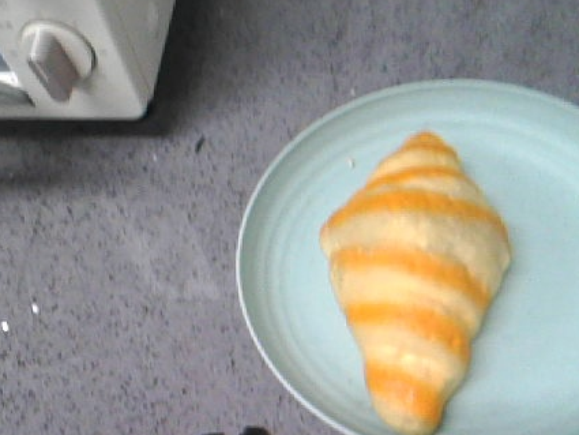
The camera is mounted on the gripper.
Operator: Length of the golden-yellow ridged bread (longest side)? Use cm.
Robot: 11.3 cm.
Operator: Do you know how wide the golden-yellow ridged bread is? Use cm.
Robot: 7.7 cm.
Operator: Find the depth of the golden-yellow ridged bread. Use cm.
Robot: 28.4 cm.
